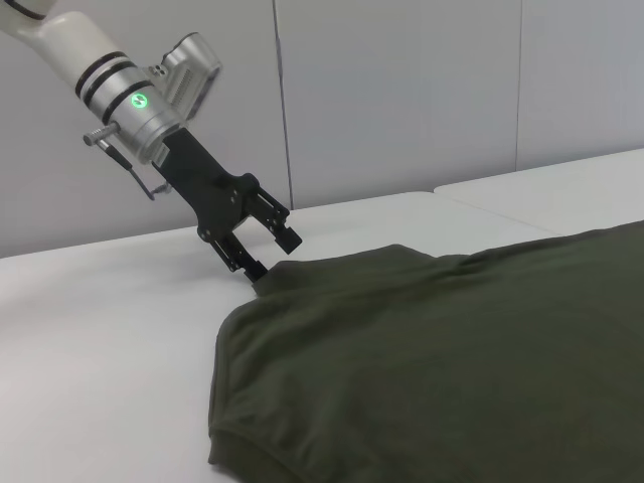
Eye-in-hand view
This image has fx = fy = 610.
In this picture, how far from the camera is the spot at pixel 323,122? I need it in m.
Estimated at 0.860 metres.
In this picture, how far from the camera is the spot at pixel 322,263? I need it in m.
Estimated at 0.612 metres.
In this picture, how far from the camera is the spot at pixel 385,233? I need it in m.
Estimated at 0.715 metres.
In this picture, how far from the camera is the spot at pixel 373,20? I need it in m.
Estimated at 0.846 metres.
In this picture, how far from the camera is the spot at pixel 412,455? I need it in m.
Estimated at 0.315 metres.
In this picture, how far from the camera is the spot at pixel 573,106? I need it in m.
Estimated at 1.016 metres.
